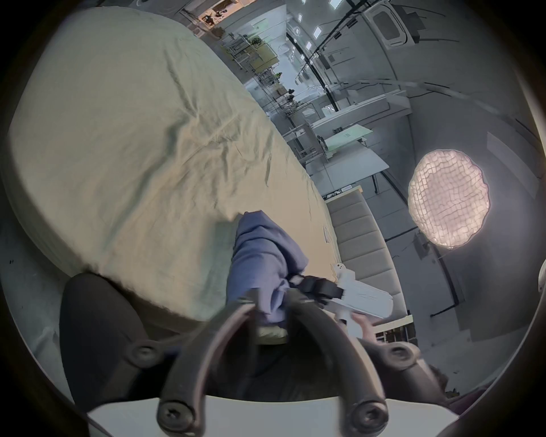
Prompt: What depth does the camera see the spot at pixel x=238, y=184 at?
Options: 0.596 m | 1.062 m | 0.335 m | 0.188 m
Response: 0.335 m

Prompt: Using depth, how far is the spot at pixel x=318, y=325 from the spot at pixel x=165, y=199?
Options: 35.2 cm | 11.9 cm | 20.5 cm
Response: 20.5 cm

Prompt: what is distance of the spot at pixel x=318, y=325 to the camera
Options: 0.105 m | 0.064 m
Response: 0.064 m

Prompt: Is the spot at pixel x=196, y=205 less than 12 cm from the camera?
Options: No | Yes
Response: No

